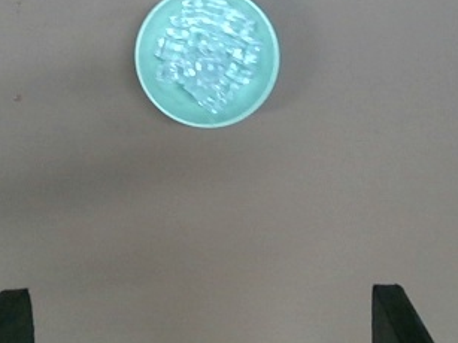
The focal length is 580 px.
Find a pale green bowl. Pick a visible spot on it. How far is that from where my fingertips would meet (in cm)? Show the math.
Where the fingertips would meet: pixel (202, 297), depth ≈ 16.4 cm
Pale green bowl: pixel (169, 96), depth ≈ 56.4 cm
Forward = object depth - fingertip depth = 56.4 - 16.4 = 40.0 cm
Right of the fingertips ≈ -5.9 cm
Down from the fingertips ≈ -5.1 cm
Distance = √(forward² + right² + down²) = √(40.0² + (-5.9)² + (-5.1)²) = 40.8 cm
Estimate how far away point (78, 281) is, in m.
0.64
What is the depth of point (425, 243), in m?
0.63
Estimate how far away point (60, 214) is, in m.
0.62
